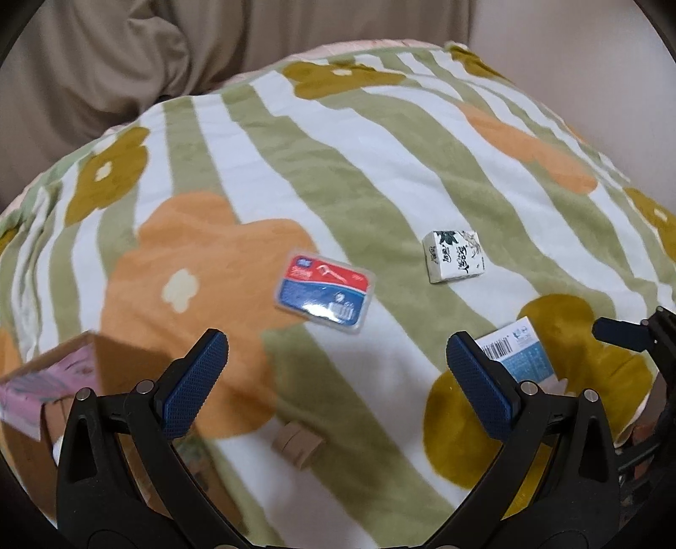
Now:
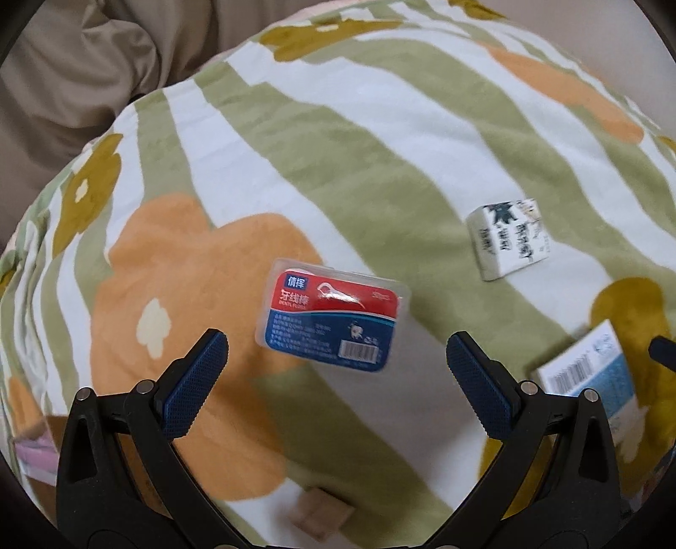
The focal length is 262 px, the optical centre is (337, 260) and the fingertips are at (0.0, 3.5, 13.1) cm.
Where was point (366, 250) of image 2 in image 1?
[351, 251]
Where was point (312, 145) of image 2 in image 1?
[321, 176]
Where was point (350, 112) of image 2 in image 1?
[351, 156]
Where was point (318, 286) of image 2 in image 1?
[318, 266]
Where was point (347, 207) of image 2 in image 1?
[341, 222]
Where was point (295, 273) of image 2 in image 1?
[303, 257]
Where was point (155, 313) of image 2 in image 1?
[183, 279]
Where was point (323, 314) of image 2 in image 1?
[319, 284]
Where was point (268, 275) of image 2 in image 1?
[284, 258]
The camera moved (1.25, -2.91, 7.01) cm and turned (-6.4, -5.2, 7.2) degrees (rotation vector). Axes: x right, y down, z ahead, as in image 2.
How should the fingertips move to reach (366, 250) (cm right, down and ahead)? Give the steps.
Same point in image 1: (351, 251)
Lens distortion: small
Corrected for the turn = (351, 251) rotated by (6.4, 5.2, -7.2) degrees = (372, 218)
Parallax in y = 218 - 250 = -32 px
Pixels from centre = 218 - 260 = -42 px
Depth = (focal length * move down - pixels from centre * move ahead) / parallax = (262 * (-2.91) - (-42) * 7.01) / (-32) = (-762.42 - (-294.42)) / (-32) = -468 / (-32) = 14.6 cm
Right of the camera = (x - centre x) * depth / focal length = (366 - 337) * 14.6 / 262 = 1.6 cm
Down from the camera = (y - centre y) * depth / focal length = (250 - 260) * 14.6 / 262 = -0.6 cm
From the fingertips = (right, down, depth) - fingertips = (1.6, -0.6, 14.6) - (0.0, 3.5, 13.1) = (1.6, -4.1, 1.5) cm
Would closing now pinch that exact spot? no
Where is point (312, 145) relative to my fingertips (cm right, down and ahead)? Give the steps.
Same point in image 1: (321, 176)
Lens distortion: small
Corrected for the turn = (321, 176) rotated by (6.4, 5.2, -7.2) degrees = (332, 144)
Parallax in x = 332 - 312 = 20 px
Pixels from centre = 332 - 337 = -5 px
Depth = (focal length * move right - pixels from centre * move ahead) / parallax = (262 * 1.25 - (-5) * 7.01) / 20 = (327.5 - (-35.05)) / 20 = 362.55 / 20 = 18.1 cm
Right of the camera ~ -1.9 cm
Down from the camera ~ -8.6 cm
From the fingertips = (right, down, depth) - fingertips = (-1.9, -8.6, 18.1) - (0.0, 3.5, 13.1) = (-1.9, -12.1, 5.0) cm
Would closing now pinch that exact spot? no
